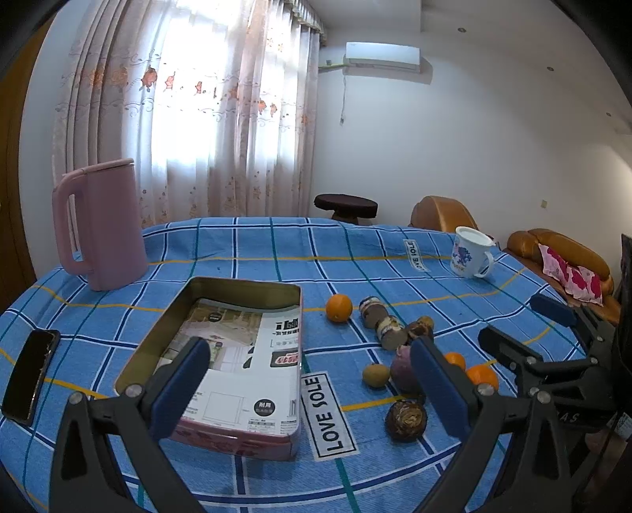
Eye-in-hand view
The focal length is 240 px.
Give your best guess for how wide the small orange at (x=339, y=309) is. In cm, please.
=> 3.5 cm
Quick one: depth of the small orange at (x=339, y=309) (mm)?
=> 301 mm
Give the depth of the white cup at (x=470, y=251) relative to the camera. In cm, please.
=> 44.1 cm
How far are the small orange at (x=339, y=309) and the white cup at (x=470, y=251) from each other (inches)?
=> 14.0 in
